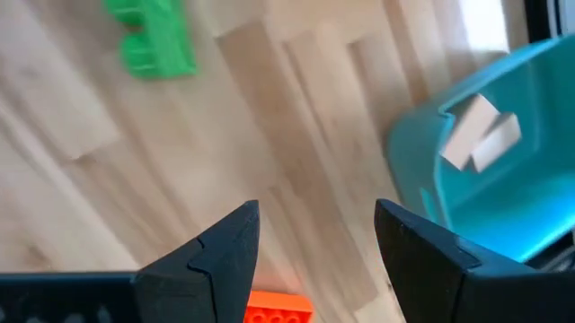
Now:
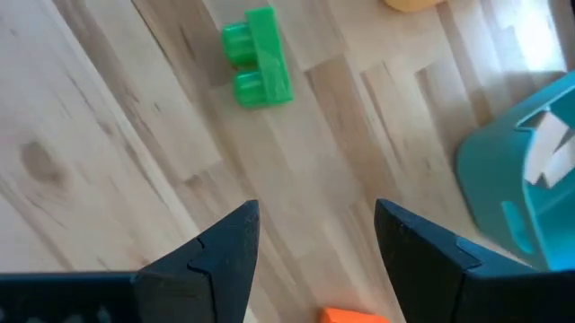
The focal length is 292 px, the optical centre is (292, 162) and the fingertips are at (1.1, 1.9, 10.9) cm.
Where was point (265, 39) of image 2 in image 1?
out of view
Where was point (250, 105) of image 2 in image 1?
[142, 75]
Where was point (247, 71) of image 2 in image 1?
[133, 34]
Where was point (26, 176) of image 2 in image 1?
out of view
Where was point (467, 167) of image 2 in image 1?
[398, 150]
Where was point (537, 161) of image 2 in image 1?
[463, 146]
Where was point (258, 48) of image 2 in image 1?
[145, 6]
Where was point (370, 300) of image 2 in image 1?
[293, 280]
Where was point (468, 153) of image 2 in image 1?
[400, 136]
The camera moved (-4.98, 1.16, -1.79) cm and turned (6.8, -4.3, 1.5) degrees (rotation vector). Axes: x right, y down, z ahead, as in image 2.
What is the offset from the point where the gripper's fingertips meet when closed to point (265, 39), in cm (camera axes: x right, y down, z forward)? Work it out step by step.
Match in image 1: out of view, so can't triangulate
Depth by eye ≈ 19.4 cm
Right of the camera = (x − centre x) × depth / focal length = (265 − 292) × 19.4 / 292 = -1.8 cm
Down from the camera = (y − centre y) × depth / focal length = (39 − 162) × 19.4 / 292 = -8.2 cm
Offset = (right, down, depth) − fingertips = (-1.8, -8.2, 19.4) − (1.1, 1.9, 10.9) = (-2.9, -10.1, 8.5) cm
Between the fingers? no
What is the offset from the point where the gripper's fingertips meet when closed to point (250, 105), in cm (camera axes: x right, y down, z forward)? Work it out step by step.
Match in image 1: (142, 75)
Lens distortion: small
Corrected for the turn = (142, 75) rotated by (-6.8, 4.3, -1.5) degrees = (171, 117)
Disparity in x = 171 − 250 = -79 px
Pixels from centre = 171 − 292 = -121 px
Depth = (focal length × move right − pixels from centre × move ahead) / disparity = (292 × (-4.98) − (-121) × (-1.79)) / (-79) = (-1454.16 − 216.59) / (-79) = -1670.75 / (-79) = 21.1 cm
Right of the camera = (x − centre x) × depth / focal length = (250 − 292) × 21.1 / 292 = -3.0 cm
Down from the camera = (y − centre y) × depth / focal length = (105 − 162) × 21.1 / 292 = -4.1 cm
Offset = (right, down, depth) − fingertips = (-3.0, -4.1, 21.1) − (1.1, 1.9, 10.9) = (-4.1, -6.0, 10.2) cm
Between the fingers? no
